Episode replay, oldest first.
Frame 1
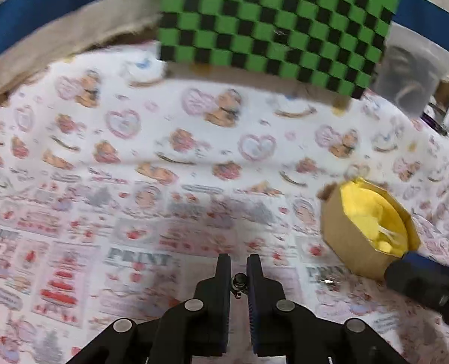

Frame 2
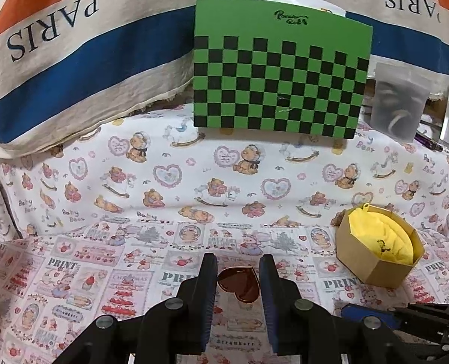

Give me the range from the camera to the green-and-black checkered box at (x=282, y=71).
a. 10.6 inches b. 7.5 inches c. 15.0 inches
b. 7.5 inches
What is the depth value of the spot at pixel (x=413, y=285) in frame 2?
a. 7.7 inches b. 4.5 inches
a. 7.7 inches
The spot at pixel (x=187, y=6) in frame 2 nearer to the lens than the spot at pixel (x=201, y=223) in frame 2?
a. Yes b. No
a. Yes
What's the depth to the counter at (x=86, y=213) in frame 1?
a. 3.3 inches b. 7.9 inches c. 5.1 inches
b. 7.9 inches
